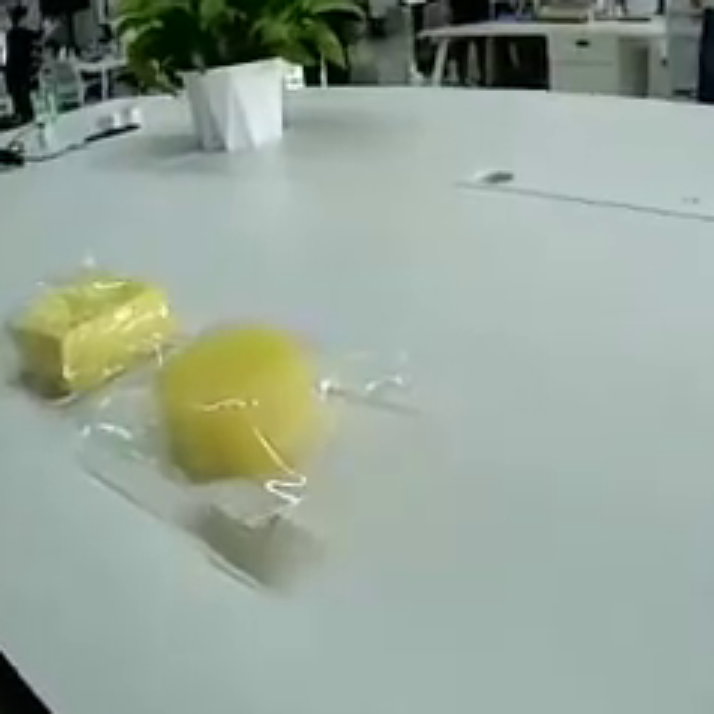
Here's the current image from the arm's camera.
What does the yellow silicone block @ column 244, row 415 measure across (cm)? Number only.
7.4
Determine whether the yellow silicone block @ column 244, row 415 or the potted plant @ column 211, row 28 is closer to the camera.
yellow silicone block
